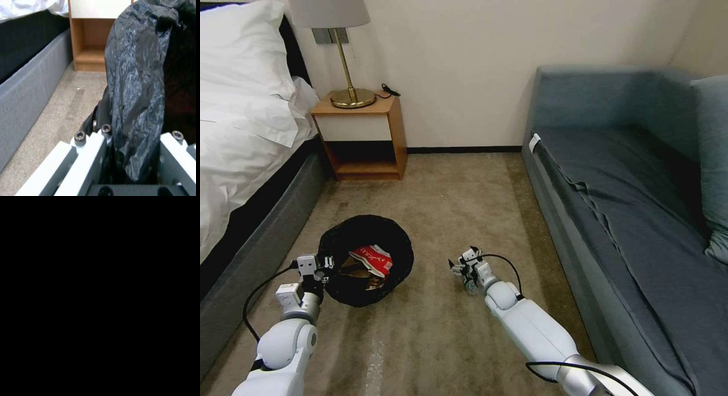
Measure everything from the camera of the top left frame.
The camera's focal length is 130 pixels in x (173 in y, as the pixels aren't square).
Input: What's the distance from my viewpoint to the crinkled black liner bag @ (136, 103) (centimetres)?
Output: about 8.5 centimetres
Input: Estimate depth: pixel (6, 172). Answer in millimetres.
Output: about 461 millimetres
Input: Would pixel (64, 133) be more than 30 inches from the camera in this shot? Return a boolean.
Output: false
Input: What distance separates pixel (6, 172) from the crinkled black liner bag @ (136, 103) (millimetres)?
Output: about 533 millimetres
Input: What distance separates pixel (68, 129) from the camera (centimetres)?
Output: about 58.9 centimetres
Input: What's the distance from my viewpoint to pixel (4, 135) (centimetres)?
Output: about 46.5 centimetres
